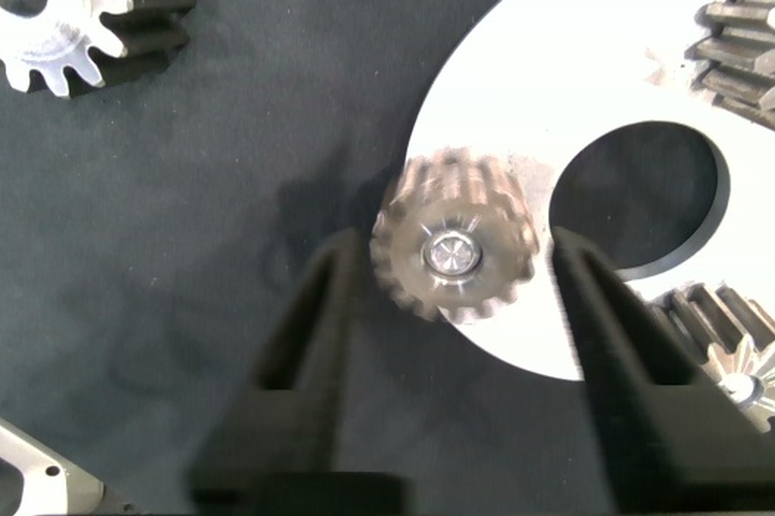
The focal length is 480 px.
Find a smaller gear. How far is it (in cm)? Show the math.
Position in the image: (455, 252)
Edge pixels: (373, 256), (530, 217)
Apparent span = √((530 - 373)² + (256 - 217)²) = 162 px
True span ≈ 3.7 cm
Distance = focal length × true span / apparent span = 480 × 3.7 / 162 = 11.0 cm
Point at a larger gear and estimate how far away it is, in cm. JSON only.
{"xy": [56, 43], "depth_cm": 10.2}
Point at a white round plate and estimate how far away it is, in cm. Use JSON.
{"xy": [521, 88], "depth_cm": 12.4}
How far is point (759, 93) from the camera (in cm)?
9.8
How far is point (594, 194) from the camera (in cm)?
14.2
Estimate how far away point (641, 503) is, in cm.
7.3
